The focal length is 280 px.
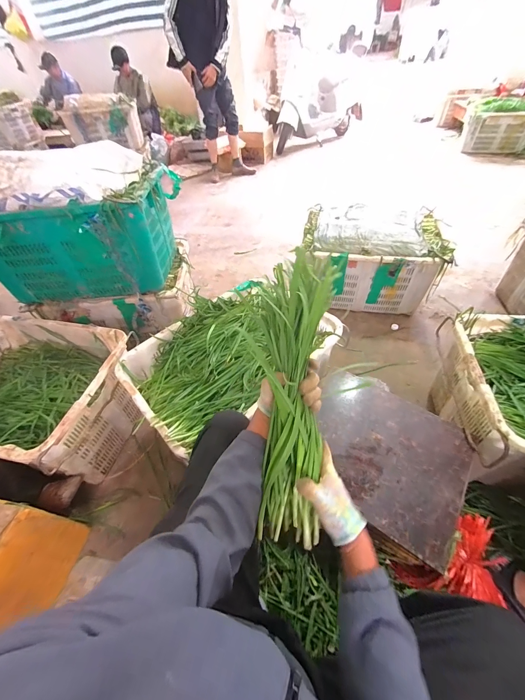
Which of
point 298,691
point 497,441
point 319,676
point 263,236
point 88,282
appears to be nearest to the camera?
point 298,691

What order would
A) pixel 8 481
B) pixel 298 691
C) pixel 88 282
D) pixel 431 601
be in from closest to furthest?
pixel 298 691 → pixel 431 601 → pixel 8 481 → pixel 88 282

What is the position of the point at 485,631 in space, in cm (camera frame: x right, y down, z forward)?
(34.4, 43.3, 43.0)

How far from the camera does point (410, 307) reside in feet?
4.691

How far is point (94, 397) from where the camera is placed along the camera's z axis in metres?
0.883

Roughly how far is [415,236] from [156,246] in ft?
3.673

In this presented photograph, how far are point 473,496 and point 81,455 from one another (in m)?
1.226

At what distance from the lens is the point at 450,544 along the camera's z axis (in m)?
0.626

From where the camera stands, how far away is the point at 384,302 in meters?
1.442

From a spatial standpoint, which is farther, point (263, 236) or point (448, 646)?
point (263, 236)

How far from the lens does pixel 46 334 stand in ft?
3.841

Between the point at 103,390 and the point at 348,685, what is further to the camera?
the point at 103,390

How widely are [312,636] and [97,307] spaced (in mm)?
1308

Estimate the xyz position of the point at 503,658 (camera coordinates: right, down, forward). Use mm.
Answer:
(358, 459, 415)

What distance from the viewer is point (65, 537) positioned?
808 millimetres

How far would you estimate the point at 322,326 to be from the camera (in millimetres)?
1013

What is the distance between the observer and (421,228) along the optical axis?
1314 mm

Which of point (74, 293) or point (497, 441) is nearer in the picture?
point (497, 441)

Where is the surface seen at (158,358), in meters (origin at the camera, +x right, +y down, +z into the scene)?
(-0.388, 0.033, 1.041)

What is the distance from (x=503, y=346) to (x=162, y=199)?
139.3 cm

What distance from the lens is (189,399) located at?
0.829 meters

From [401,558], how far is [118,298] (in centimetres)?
131.7

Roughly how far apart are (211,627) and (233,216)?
2.750 m
